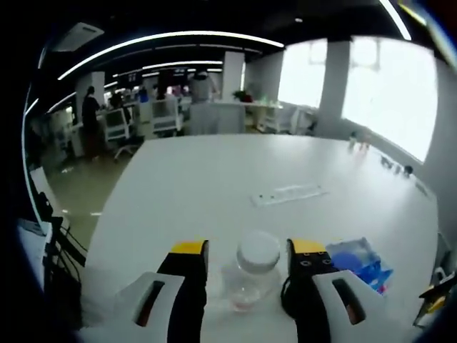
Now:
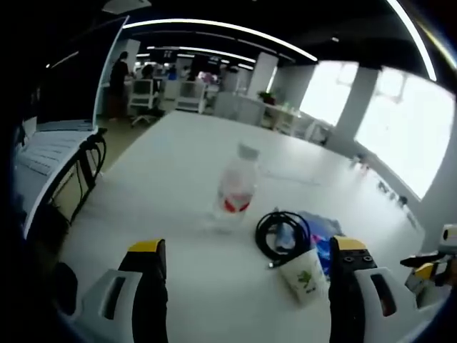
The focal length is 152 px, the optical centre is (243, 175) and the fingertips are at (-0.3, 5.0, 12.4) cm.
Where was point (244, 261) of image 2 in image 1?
[275, 334]
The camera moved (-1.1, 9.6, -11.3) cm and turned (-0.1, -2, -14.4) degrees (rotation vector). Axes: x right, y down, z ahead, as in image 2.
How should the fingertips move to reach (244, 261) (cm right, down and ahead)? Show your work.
In image 1: (275, 334)
Lens distortion: too large to triangulate
Depth by eye: about 24.4 cm
Right of the camera: about 0.2 cm
Down from the camera: about 15.6 cm
Offset = (right, down, depth) - fingertips = (0.2, 15.6, 24.4) - (-0.3, 5.0, 12.4) = (0.5, 10.6, 12.0) cm
Would closing now pinch that exact spot? no
